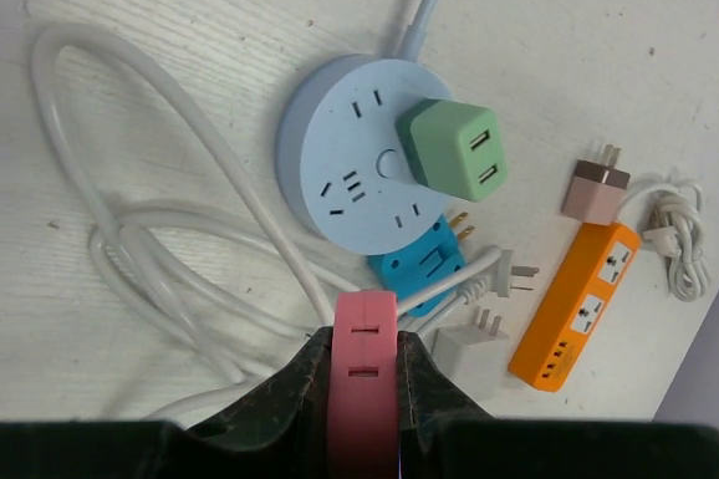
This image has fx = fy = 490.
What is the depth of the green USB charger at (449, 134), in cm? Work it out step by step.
Physical size ≈ 4.9 cm
Endpoints: (441, 100), (464, 199)
Size in the image = sqrt((464 - 441)^2 + (199 - 100)^2) = 102 px
Depth = focal length * physical size / size in the image = 490 * 4.9 / 102 = 23.5 cm
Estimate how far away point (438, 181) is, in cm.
24.4
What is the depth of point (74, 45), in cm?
18.5
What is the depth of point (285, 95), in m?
0.238
